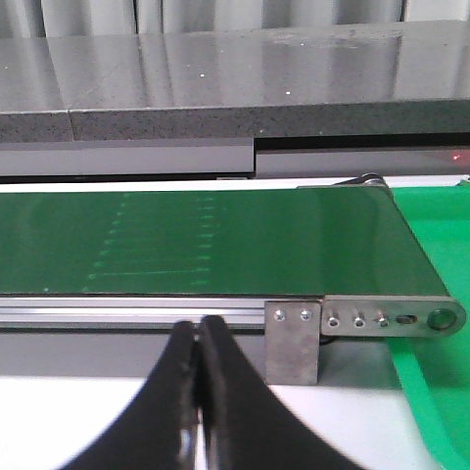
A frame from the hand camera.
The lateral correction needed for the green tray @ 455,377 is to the right.
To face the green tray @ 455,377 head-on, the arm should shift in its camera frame down.
